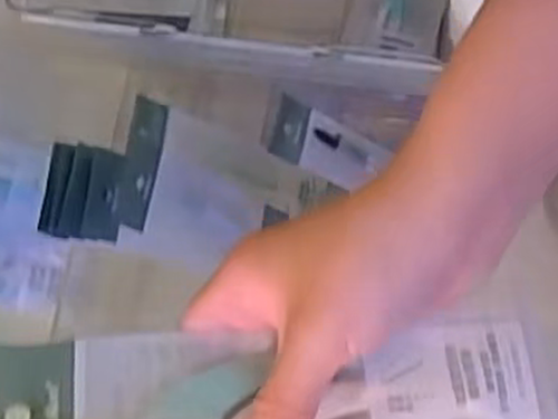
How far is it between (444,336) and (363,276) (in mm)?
69

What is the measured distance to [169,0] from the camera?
0.755 meters

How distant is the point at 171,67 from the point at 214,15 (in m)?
0.063

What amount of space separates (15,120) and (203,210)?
1.013 ft

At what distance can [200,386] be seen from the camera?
294 millimetres

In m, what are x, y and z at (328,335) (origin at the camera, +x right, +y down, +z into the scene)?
(0.016, 0.039, 0.262)

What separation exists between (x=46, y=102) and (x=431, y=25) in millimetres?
375

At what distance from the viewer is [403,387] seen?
0.976 ft

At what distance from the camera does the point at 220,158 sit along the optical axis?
711 mm

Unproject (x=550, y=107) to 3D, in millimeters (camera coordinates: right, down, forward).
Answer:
(85, -32, 256)

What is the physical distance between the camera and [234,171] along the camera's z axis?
2.346ft

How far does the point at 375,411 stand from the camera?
292 millimetres

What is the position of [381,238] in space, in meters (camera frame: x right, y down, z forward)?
(0.032, 0.009, 0.257)

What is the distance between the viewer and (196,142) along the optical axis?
701 millimetres

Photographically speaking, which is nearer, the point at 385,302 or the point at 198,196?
the point at 385,302

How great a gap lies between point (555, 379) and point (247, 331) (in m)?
0.474

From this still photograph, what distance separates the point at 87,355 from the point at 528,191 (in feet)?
0.512

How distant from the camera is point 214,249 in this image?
0.617 m

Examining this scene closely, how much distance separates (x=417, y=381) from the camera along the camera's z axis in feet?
0.981
